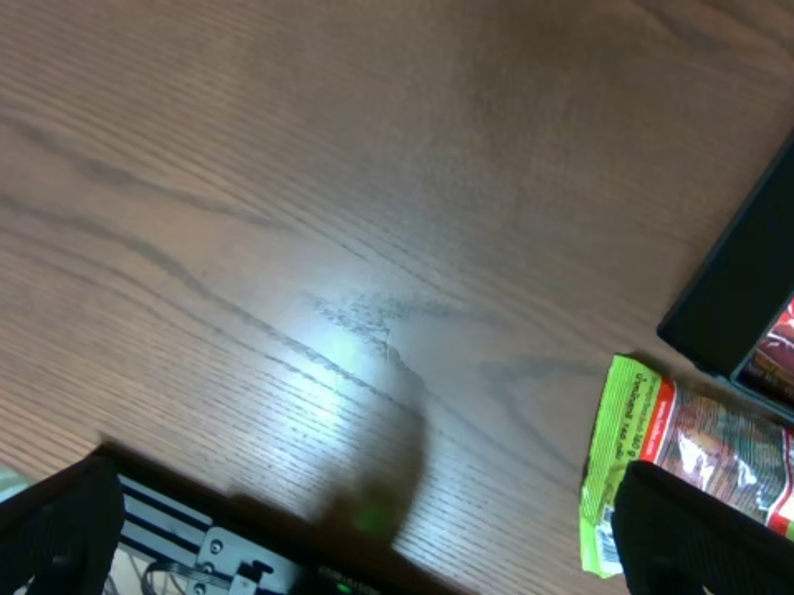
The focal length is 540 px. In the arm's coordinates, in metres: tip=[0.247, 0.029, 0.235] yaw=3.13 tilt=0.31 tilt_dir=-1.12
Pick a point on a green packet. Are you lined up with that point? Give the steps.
Green packet: pixel (779, 476)
Spot straight below the gripper: (415, 282)
Offset right in the image ≈ 0.204 m
Offset up in the image ≈ -0.097 m
Image right, in the arm's axes = (cos(yaw), sin(yaw)) = (cos(3.13), sin(3.13)) = (-1.000, 0.012)
Image up, in the arm's axes = (-sin(yaw), cos(yaw)) = (-0.012, -1.000)
Move = offset right × image right + offset up × image up = 0.204 × (-1.000, 0.012) + (-0.097) × (-0.012, -1.000) = (-0.203, 0.099) m
Goal = tip + move = (0.247, 0.029) + (-0.203, 0.099) = (0.044, 0.128) m
Distance to move = √((-0.203)² + 0.099²) = 0.226 m
Lined up (within 0.02 m)? 0.226 ≥ 0.02, so no
